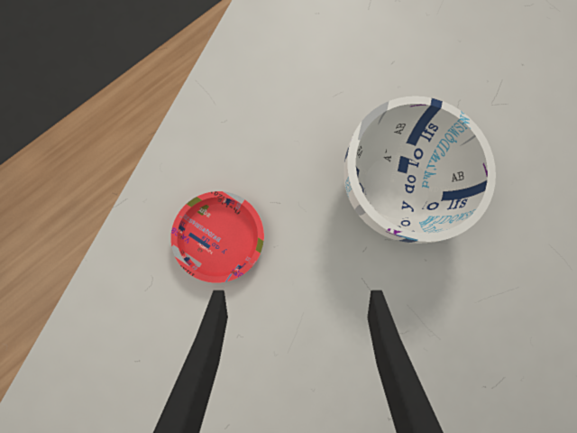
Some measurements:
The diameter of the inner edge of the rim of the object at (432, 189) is 78 millimeters.
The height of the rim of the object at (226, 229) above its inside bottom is 7 millimeters.
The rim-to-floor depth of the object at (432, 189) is 44 millimeters.
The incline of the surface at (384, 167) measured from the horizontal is 0 deg.
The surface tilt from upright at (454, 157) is 20 deg.
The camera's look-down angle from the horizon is 78 deg.
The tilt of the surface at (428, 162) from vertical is 40 deg.
